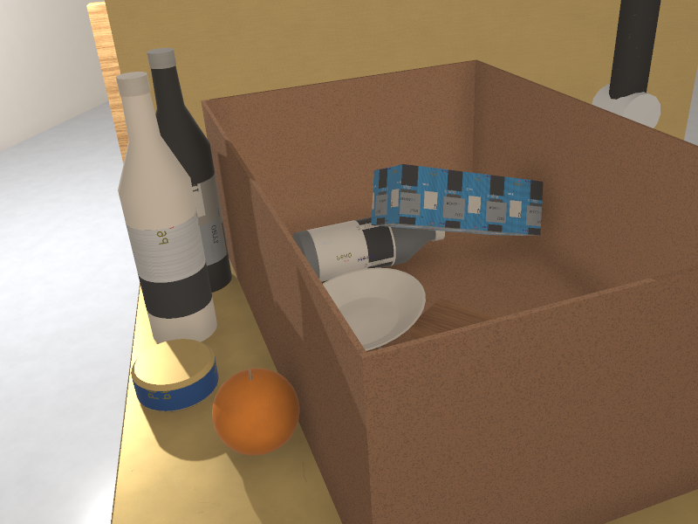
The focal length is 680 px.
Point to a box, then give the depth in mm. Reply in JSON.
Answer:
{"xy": [455, 201], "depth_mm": 823}

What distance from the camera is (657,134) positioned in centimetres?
67.5

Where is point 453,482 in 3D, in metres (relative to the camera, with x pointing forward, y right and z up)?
(0.454, 0.069, -0.147)

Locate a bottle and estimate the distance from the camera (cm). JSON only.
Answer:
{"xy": [162, 224], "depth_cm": 70.9}

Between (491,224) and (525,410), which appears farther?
(491,224)

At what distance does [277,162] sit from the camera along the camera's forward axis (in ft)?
3.120

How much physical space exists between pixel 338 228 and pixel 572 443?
457 mm

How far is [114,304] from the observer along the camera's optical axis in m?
2.243

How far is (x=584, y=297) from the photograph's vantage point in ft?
1.383

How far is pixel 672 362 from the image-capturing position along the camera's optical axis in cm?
47.6

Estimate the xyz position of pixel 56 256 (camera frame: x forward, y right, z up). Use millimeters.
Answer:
(2577, -1105, 21)

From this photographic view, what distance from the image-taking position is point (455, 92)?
3.263ft

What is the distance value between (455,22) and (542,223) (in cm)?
48.3

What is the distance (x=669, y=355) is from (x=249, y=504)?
0.352m

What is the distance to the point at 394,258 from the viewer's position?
2.893 ft

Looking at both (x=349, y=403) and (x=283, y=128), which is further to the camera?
(x=283, y=128)

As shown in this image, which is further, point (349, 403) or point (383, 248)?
point (383, 248)

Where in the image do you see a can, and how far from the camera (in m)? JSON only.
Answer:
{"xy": [174, 375], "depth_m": 0.681}

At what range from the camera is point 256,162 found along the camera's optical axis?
37.04 inches

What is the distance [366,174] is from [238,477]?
1.733 ft
